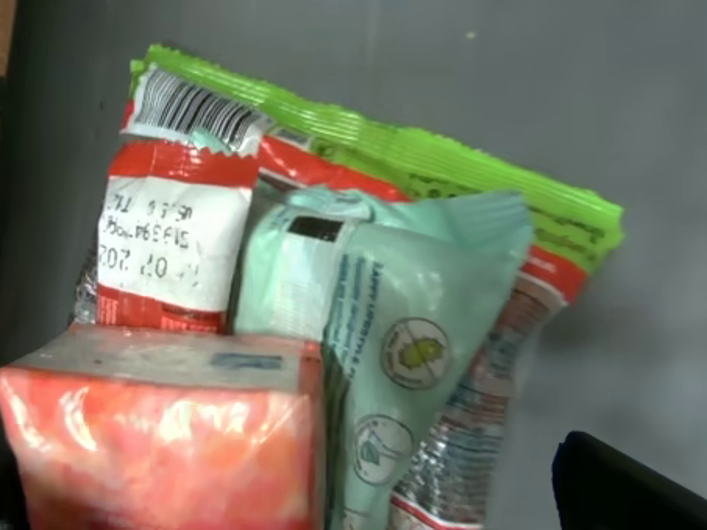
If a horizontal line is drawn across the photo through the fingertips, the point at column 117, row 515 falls below it.
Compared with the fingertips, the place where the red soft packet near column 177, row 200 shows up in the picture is higher.
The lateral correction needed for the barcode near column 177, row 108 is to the left.
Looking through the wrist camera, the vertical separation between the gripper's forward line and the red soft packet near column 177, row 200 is 43 millimeters up.
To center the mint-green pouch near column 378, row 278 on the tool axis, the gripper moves 14 millimeters right and 32 millimeters up.
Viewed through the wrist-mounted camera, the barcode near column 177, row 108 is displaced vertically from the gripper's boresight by 55 millimeters up.
